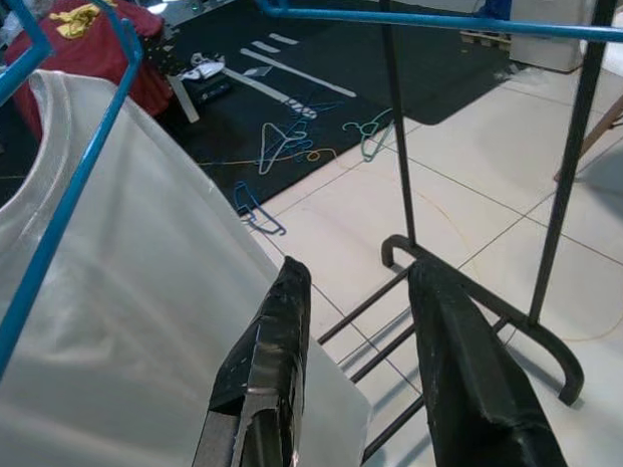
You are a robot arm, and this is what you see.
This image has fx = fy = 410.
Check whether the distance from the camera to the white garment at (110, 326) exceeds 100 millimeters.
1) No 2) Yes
2
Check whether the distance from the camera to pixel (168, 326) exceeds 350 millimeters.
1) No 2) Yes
1
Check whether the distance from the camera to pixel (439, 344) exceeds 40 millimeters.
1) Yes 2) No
1
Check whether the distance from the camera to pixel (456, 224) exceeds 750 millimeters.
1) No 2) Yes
2
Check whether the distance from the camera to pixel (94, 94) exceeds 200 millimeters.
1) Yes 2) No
1
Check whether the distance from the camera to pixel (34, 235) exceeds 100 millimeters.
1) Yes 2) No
1
